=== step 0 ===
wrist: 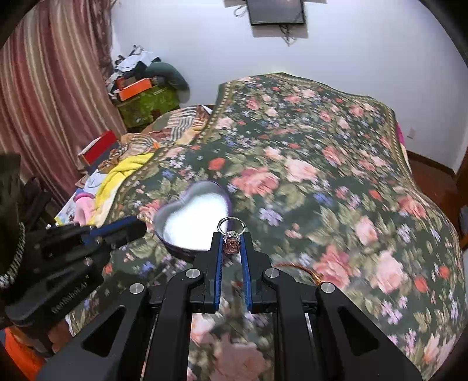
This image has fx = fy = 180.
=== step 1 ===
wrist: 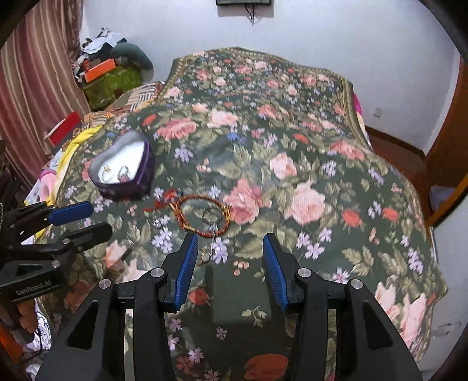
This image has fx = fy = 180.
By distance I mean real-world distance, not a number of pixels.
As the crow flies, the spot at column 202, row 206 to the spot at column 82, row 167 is 246 millimeters.
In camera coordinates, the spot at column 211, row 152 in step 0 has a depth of 326 millimeters.
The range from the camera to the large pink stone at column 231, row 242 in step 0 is 120 millimeters.
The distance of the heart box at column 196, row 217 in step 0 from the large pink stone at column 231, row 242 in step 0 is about 110 millimeters.
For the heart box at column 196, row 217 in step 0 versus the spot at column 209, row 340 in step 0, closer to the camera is the spot at column 209, row 340 in step 0.
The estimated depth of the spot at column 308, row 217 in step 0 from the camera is 204 millimeters.
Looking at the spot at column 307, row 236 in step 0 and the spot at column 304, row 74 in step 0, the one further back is the spot at column 304, row 74 in step 0.
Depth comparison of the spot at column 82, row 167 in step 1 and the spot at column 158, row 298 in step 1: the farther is the spot at column 82, row 167 in step 1.
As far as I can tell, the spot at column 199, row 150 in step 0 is 343 millimeters from the camera.
